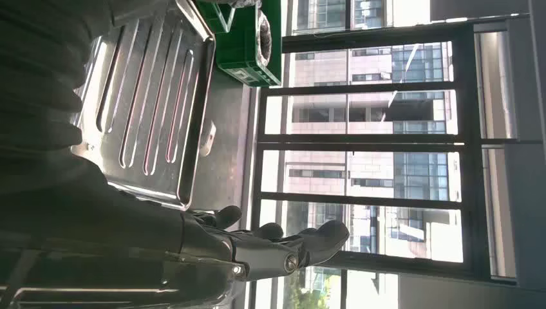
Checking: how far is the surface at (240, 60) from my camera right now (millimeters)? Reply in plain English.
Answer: In this image, the depth of the surface at (240, 60) is roughly 689 millimeters.
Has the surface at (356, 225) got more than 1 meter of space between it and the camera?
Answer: yes
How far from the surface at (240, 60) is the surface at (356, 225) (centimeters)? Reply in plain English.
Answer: The direct distance between the surface at (356, 225) and the surface at (240, 60) works out to 259.8 centimeters.
